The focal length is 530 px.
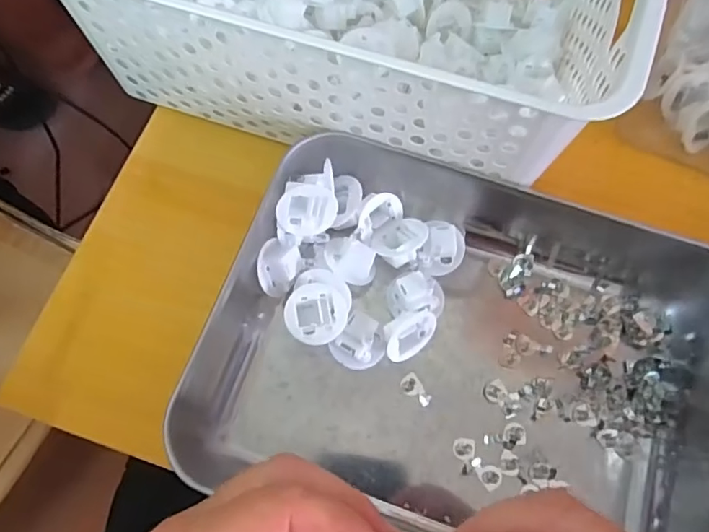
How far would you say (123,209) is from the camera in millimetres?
329

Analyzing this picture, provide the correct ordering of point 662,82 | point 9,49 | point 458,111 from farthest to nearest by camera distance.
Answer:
point 9,49, point 662,82, point 458,111

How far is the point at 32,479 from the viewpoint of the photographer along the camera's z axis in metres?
0.351

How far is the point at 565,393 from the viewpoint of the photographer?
29.6cm

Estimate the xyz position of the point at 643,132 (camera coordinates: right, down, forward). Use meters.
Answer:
(0.193, -0.089, 0.370)

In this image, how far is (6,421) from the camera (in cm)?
32.8

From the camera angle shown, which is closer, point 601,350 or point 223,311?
point 223,311

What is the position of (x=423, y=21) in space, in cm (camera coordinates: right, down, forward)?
(4.5, -16.3, 36.7)

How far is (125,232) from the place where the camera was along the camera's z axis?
1.071ft

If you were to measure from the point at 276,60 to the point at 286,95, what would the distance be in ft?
0.089

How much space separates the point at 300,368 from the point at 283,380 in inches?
0.45

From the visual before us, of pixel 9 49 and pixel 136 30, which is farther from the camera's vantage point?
pixel 9 49

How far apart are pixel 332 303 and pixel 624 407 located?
0.556 feet

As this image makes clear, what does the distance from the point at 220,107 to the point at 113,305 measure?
0.445ft

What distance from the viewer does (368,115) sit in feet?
0.931

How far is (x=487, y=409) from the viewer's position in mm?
290

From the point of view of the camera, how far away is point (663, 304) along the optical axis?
12.14 inches

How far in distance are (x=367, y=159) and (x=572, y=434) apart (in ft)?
0.627

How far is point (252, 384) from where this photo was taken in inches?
11.46

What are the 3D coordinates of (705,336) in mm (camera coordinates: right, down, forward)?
(186, 38, 289)

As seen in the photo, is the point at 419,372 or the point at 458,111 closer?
the point at 458,111

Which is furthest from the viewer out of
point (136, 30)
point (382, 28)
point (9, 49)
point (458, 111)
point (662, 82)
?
point (9, 49)

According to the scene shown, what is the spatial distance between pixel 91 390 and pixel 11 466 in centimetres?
8.9
